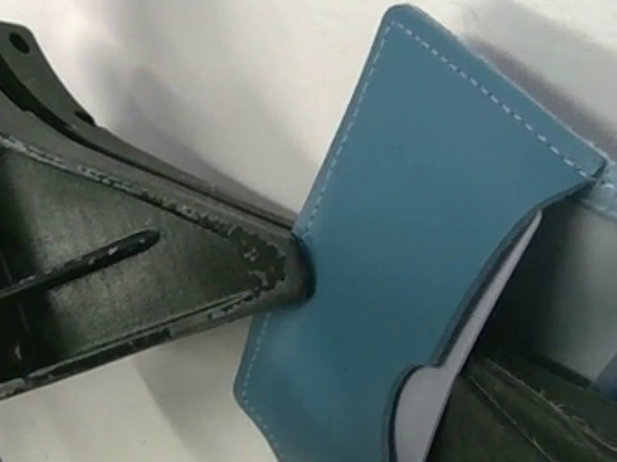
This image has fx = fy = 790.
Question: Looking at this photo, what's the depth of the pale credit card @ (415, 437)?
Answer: 0.144 metres.

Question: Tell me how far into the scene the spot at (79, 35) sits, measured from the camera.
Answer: 0.298 metres.

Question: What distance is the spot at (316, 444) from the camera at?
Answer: 0.168 metres.

